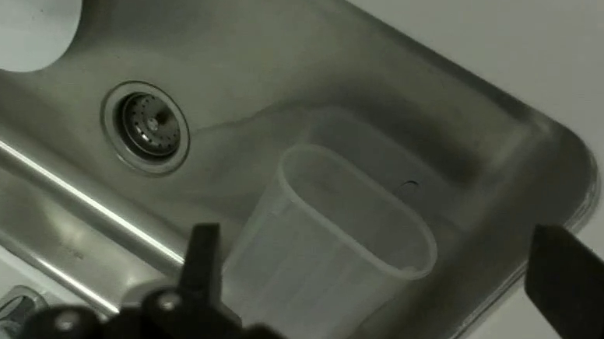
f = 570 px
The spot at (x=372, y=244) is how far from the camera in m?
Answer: It's about 0.579 m away.
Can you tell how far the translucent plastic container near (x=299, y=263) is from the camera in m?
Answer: It's about 0.560 m away.
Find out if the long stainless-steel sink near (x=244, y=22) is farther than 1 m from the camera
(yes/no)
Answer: No.
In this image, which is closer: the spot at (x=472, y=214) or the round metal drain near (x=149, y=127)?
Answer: Closer: the spot at (x=472, y=214)
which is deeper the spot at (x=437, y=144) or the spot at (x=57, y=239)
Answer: the spot at (x=57, y=239)
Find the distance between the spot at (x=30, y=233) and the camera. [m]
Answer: Around 0.683 m.
